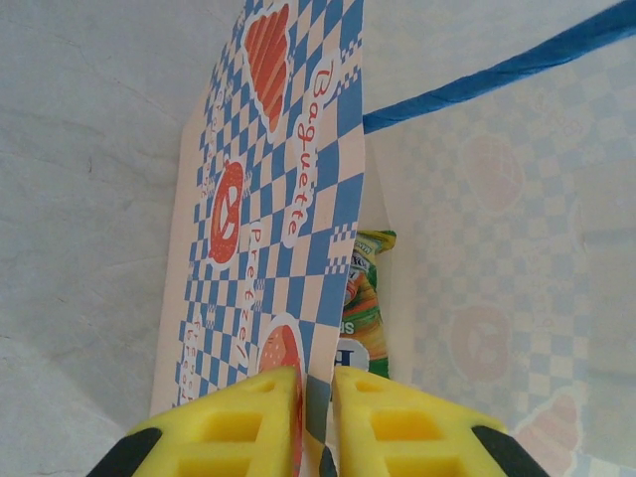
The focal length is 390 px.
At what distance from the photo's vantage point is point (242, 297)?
14.8cm

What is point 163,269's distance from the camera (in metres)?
0.33

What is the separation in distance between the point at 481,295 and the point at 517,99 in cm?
12.7

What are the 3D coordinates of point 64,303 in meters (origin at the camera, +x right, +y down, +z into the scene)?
(-0.190, 0.049, 0.297)

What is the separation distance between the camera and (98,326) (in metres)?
0.30

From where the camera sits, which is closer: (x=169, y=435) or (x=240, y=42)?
(x=169, y=435)

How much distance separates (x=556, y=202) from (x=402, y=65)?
1.020ft

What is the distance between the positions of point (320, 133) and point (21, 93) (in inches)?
12.28

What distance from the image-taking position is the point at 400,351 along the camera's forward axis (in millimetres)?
318

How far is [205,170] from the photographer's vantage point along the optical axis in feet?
0.74

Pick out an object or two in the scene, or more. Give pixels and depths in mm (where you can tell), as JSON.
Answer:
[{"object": "blue checkered band", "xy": [268, 199]}, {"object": "green-yellow snack packet", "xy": [366, 298], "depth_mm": 323}]

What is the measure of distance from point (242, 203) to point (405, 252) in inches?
7.95

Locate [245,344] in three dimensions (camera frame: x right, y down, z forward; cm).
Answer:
(-2.4, 3.7, 13.9)

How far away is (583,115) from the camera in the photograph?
0.682 ft

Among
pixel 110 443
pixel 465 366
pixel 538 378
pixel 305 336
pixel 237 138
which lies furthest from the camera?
pixel 110 443

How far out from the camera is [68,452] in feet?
0.94

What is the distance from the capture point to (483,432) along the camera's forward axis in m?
0.06

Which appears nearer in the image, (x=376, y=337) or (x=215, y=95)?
(x=215, y=95)
